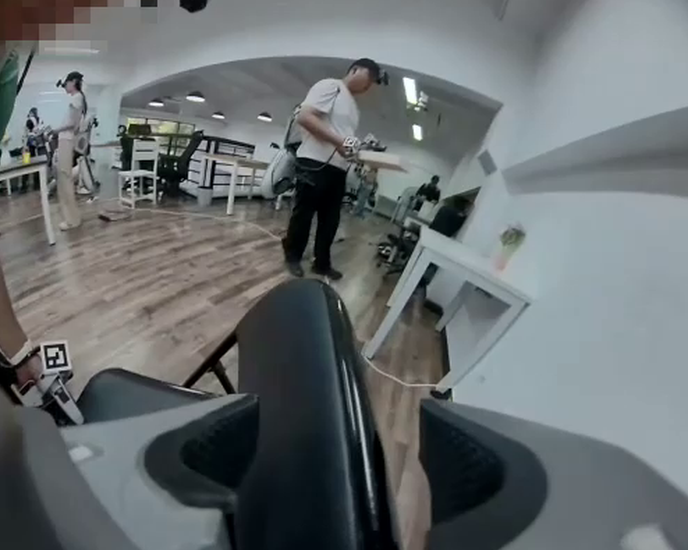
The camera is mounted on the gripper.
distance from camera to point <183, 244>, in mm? 1634 mm, roughly.
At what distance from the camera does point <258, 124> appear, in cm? I'd say 592.5 cm.
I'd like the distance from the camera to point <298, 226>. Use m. Roughly 1.771 m.
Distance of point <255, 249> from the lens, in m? Its depth is about 1.996 m.
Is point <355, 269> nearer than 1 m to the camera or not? Nope.
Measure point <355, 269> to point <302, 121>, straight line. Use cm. It comes to 156.2 cm.
